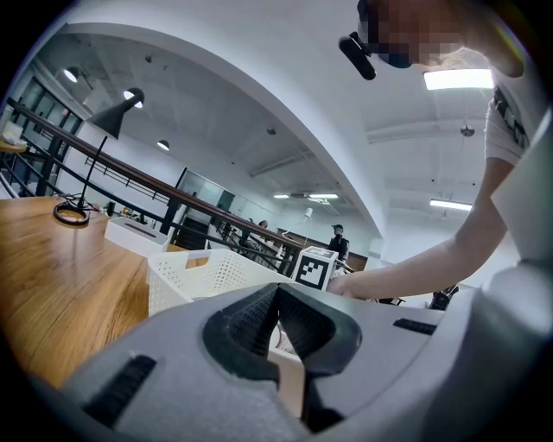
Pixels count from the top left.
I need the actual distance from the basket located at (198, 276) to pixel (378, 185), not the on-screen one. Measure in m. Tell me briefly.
~3.7 m
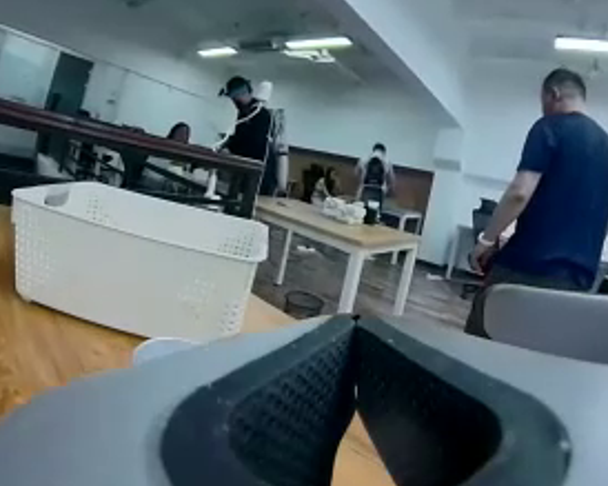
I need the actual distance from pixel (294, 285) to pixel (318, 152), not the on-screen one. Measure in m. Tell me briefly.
~3.1 m
